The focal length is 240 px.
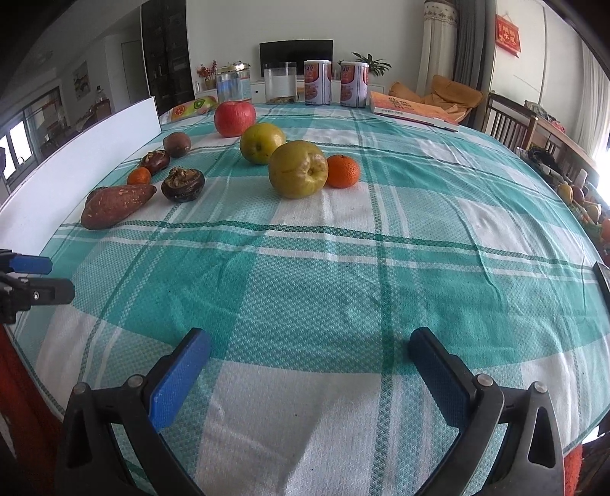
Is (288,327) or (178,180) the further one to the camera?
(178,180)

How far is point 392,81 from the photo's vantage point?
1.997m

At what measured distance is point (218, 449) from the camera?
72 mm

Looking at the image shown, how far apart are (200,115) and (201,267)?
0.556 meters

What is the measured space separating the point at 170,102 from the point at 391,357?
12.297 ft

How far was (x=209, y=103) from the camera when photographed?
47.1 cm

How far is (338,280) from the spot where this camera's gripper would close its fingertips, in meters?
0.031

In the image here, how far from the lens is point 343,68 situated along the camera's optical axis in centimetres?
39.9

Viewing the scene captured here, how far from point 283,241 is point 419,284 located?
3.59 inches

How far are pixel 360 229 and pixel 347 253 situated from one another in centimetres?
2.5

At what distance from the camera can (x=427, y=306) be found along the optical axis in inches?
4.74

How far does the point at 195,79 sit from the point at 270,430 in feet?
11.457

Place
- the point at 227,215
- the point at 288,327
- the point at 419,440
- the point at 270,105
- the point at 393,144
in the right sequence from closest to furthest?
1. the point at 419,440
2. the point at 288,327
3. the point at 227,215
4. the point at 393,144
5. the point at 270,105

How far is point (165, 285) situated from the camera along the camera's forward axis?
130 millimetres

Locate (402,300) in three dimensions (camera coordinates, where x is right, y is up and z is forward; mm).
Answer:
(53, -21, 124)

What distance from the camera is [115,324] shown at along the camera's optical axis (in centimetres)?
10.8

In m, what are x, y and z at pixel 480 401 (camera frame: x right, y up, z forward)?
(0.055, -0.044, 0.050)

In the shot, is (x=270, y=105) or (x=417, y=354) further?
(x=270, y=105)

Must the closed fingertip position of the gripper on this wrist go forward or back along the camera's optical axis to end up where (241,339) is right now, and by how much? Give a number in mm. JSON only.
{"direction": "back", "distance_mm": 20}

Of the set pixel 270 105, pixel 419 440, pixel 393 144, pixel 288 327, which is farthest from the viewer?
pixel 270 105

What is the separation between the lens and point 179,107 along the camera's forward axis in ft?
1.520

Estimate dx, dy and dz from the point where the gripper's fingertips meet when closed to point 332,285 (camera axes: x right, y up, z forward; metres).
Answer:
(0.013, 0.023, 0.002)

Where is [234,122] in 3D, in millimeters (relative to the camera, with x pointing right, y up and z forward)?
(-108, 205, 289)

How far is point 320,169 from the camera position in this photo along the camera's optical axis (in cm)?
17.2

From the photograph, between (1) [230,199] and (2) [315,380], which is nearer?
(2) [315,380]

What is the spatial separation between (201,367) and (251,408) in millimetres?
30

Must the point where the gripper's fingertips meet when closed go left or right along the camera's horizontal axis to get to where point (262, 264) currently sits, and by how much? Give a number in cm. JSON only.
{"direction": "left", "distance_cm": 2.9}
